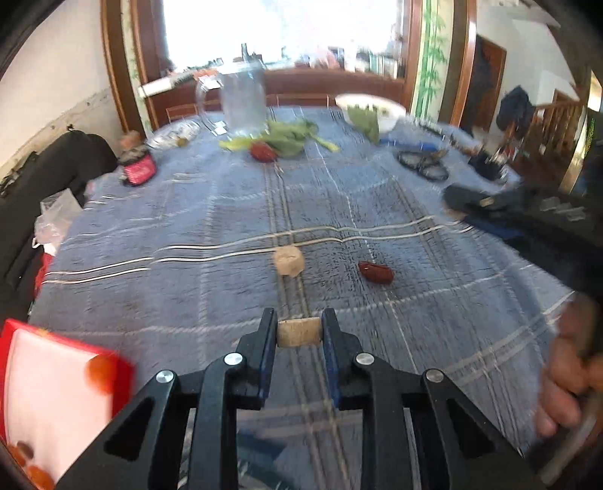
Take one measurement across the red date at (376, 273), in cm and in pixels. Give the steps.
Physical span ~ 3.2 cm
Opposite edges: (358, 269), (394, 277)
Span in the image = sqrt((394 - 358)**2 + (277 - 269)**2) = 37 px
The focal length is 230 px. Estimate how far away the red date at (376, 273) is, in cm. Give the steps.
Depth = focal length * physical span / span in the image = 230 * 3.2 / 37 = 19.9 cm
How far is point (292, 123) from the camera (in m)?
0.41
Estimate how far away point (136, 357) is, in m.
0.14
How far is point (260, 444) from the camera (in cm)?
11.2
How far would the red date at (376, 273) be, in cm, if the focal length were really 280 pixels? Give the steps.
Depth = focal length * physical span / span in the image = 280 * 3.2 / 37 = 24.2 cm
